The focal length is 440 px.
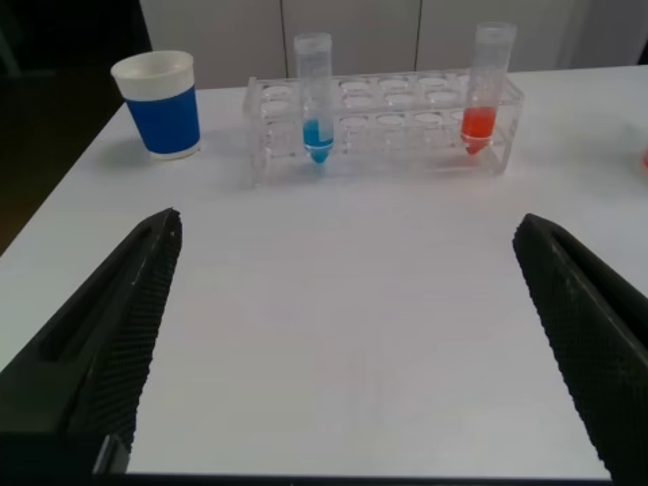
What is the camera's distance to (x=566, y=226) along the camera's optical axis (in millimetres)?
355

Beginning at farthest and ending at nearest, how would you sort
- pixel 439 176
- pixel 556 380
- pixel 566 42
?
pixel 566 42
pixel 439 176
pixel 556 380

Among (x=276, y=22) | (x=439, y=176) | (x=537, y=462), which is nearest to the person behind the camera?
(x=537, y=462)

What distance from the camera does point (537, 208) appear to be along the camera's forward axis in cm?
37.3

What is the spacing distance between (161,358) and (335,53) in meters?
1.24

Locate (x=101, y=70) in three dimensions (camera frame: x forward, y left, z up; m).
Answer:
(2.802, 1.466, 1.136)

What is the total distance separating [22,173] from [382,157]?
2091 mm

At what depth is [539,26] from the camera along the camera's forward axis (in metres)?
1.07

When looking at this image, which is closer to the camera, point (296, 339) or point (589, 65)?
point (296, 339)

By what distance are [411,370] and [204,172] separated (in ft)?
0.94

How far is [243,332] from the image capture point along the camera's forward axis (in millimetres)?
285

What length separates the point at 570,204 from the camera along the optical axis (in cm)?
37.7

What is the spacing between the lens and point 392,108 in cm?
38.5

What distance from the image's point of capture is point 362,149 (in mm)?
406

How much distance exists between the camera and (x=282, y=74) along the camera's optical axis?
136.5 cm

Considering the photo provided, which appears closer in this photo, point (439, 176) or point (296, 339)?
point (296, 339)

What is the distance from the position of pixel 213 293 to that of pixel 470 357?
0.579ft

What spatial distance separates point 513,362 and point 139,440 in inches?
8.58

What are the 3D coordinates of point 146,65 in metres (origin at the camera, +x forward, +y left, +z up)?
(0.435, 0.181, 0.181)

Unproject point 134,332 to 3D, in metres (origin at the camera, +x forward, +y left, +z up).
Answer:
(0.086, 0.038, -0.018)

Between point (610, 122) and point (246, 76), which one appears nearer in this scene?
point (610, 122)

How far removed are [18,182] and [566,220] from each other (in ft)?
7.14

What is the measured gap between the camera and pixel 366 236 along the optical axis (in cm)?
35.2
